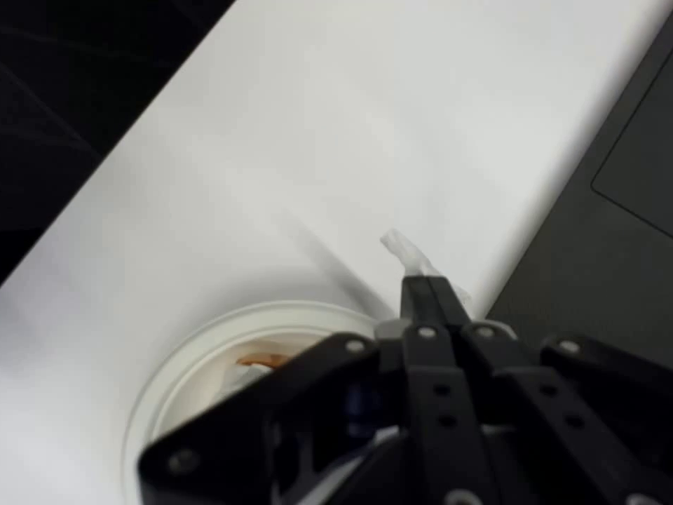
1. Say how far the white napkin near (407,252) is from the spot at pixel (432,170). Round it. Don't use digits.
four centimetres
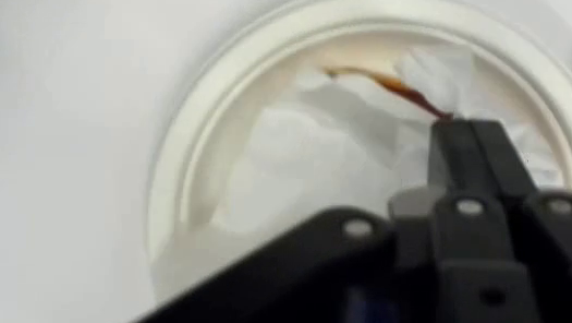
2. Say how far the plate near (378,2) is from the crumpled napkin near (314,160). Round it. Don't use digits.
six centimetres
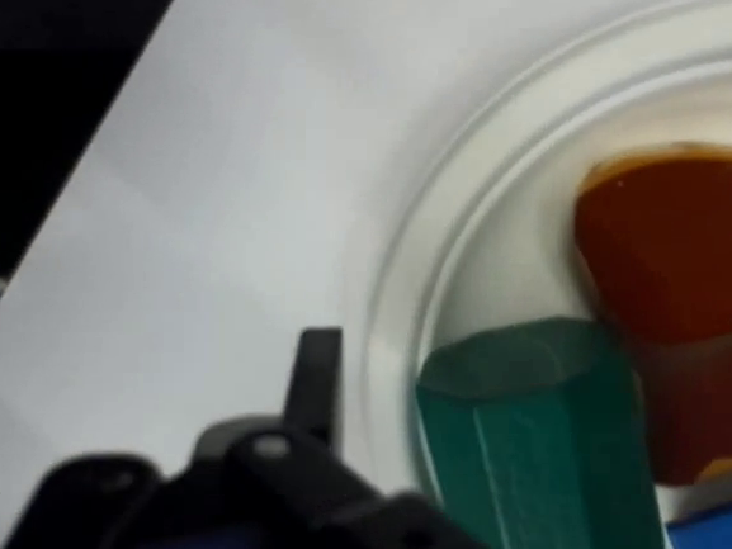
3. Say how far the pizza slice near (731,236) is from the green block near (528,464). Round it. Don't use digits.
six centimetres
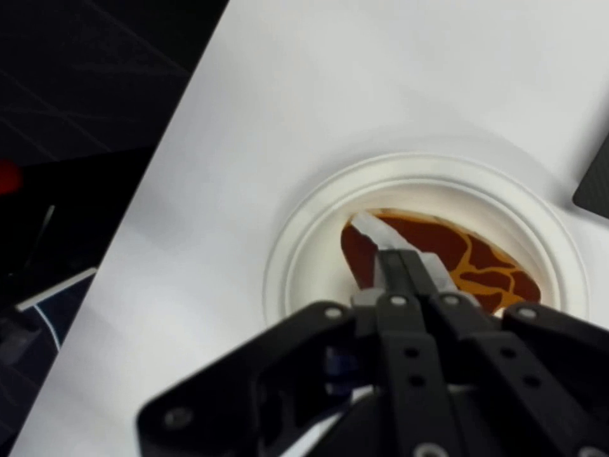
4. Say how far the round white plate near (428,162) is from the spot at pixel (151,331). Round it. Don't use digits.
eighteen centimetres
